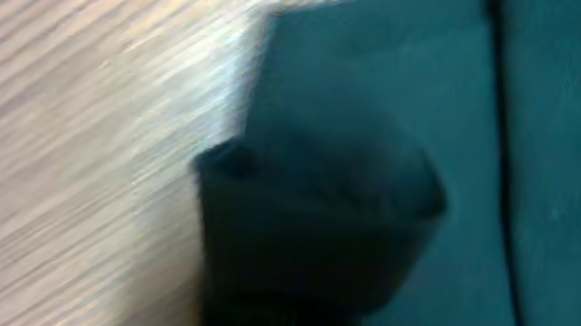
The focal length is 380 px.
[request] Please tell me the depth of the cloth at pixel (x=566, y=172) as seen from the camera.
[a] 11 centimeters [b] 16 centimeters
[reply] [a] 11 centimeters
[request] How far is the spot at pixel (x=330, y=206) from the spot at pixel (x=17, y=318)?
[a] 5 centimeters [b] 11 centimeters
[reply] [b] 11 centimeters
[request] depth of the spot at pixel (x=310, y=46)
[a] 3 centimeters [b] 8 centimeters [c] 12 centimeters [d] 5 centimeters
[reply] [c] 12 centimeters
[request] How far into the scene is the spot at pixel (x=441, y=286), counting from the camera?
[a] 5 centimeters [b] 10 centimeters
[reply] [b] 10 centimeters
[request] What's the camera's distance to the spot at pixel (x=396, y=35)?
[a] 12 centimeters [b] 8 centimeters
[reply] [a] 12 centimeters
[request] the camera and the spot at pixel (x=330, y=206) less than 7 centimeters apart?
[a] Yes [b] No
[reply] [b] No
